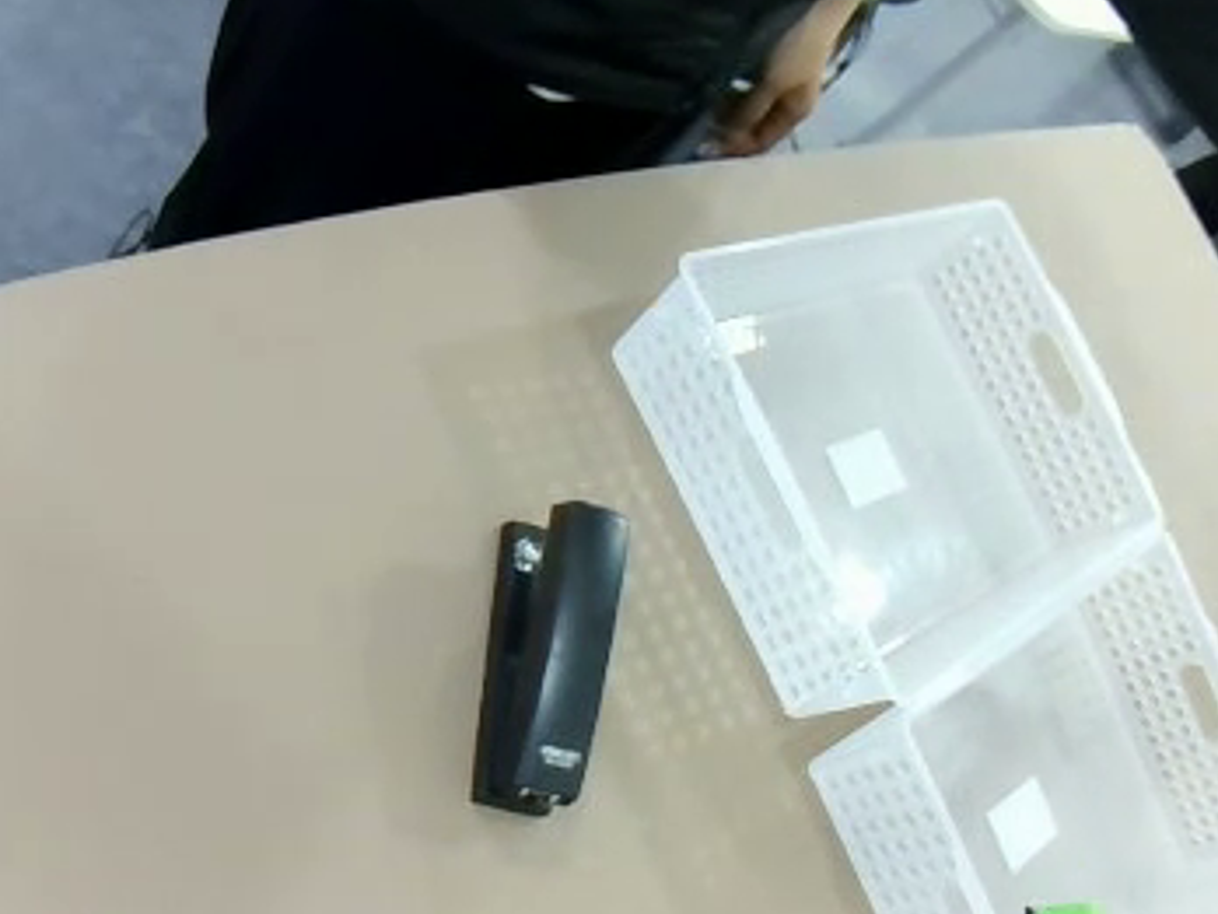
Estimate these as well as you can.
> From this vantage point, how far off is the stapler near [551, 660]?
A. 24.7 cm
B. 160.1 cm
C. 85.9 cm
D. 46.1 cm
D.
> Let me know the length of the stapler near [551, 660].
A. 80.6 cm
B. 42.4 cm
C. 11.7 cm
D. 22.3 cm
C.
